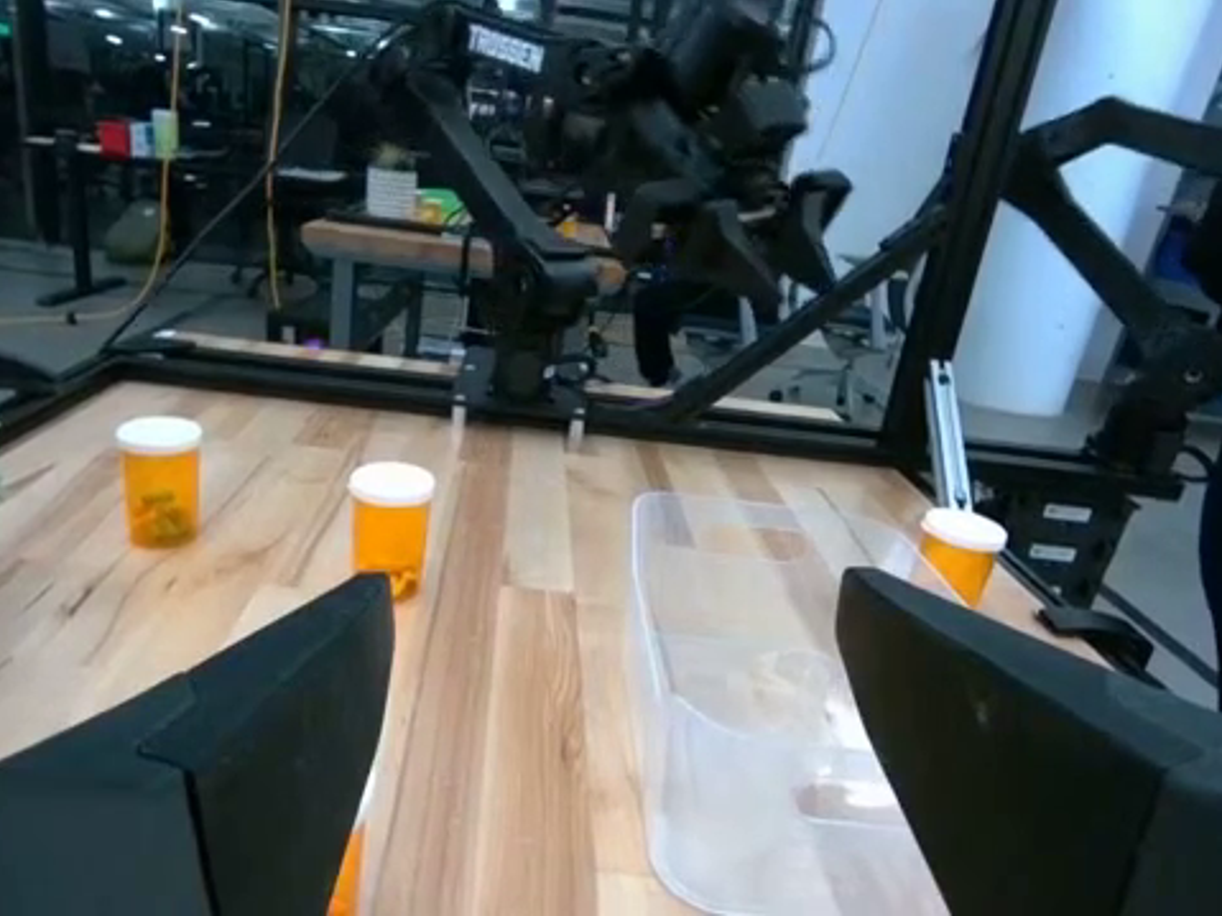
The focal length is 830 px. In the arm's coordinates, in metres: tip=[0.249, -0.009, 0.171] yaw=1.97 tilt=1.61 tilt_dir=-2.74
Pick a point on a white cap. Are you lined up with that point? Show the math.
White cap: pixel (386, 483)
Spot straight below the gripper: below the image
Gap right in the image ≈ -0.086 m
Gap up in the image ≈ 0.335 m
Image right, in the arm's axes = (cos(yaw), sin(yaw)) = (cos(1.97), sin(1.97)) = (-0.389, 0.921)
Image up, in the arm's axes = (-sin(yaw), cos(yaw)) = (-0.921, -0.389)
Move = gap right × image right + gap up × image up = -0.086 × (-0.389, 0.921) + 0.335 × (-0.921, -0.389) = (-0.275, -0.210) m
Target = tip + move = (0.249, -0.009) + (-0.275, -0.210) = (-0.026, -0.219) m
Distance to move = √((-0.275)² + (-0.210)²) = 0.346 m
Lined up (within 0.02 m)? 0.346 ≥ 0.02, so no
